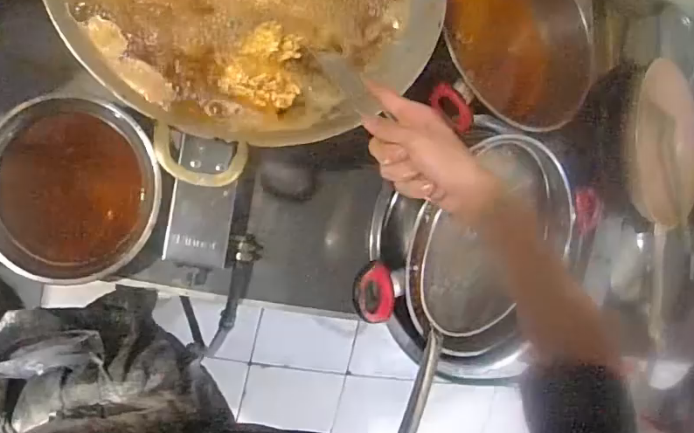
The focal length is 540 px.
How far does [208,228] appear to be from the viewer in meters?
0.715

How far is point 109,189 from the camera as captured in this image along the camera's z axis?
664 mm

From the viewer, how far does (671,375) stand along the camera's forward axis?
4.559ft

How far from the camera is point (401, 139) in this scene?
19.77 inches

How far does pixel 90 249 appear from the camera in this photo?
0.664 m

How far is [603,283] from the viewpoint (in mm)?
1007
